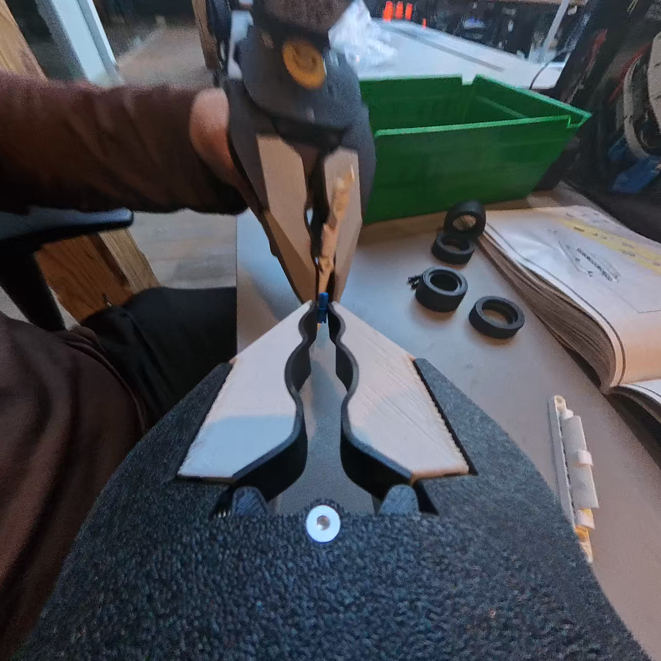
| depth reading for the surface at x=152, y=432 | 7.2cm. |
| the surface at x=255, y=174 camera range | 16.2cm. |
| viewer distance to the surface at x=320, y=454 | 19.2cm. |
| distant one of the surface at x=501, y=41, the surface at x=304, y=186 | The surface at x=501, y=41. |
